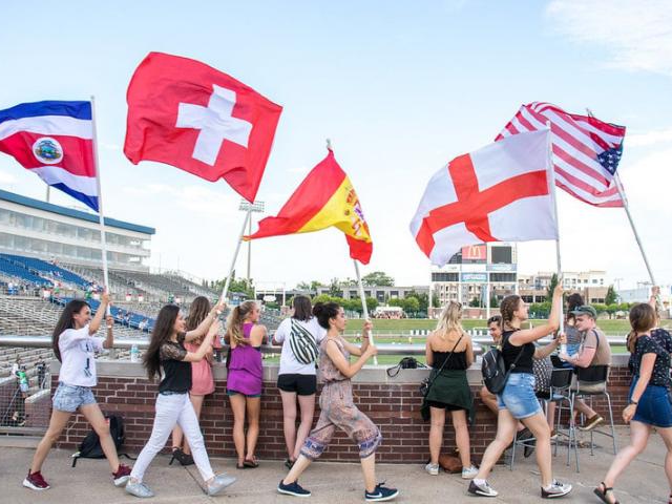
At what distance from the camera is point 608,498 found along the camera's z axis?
5613 millimetres

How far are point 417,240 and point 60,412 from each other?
4507 mm

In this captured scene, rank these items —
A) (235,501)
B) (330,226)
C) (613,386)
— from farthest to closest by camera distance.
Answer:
(613,386) > (330,226) > (235,501)

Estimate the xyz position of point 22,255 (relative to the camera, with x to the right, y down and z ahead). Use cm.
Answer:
(-2835, 33, 5816)

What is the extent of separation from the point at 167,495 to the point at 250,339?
68.9 inches

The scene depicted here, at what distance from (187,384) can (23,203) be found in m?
60.2

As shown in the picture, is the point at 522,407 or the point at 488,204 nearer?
the point at 522,407

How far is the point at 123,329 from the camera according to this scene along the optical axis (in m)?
42.2

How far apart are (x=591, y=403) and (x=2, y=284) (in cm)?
4230

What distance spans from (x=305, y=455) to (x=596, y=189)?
5.56 metres

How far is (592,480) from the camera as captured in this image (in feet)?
21.5

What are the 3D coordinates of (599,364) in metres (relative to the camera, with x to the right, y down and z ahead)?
(3.02, 1.30, 7.39)

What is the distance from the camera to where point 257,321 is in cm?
713

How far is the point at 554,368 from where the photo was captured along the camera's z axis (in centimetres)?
768

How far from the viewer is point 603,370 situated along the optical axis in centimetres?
745

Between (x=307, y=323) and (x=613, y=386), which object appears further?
(x=613, y=386)

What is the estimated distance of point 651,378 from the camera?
18.6 feet

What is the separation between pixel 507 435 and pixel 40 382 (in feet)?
22.0

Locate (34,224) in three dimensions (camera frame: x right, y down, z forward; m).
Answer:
(-29.08, -2.68, 61.94)

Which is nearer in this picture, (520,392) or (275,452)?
(520,392)

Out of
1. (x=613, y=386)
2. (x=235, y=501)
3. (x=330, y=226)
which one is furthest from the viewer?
(x=613, y=386)

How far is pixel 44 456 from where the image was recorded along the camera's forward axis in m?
6.17

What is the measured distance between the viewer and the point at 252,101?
7.33m
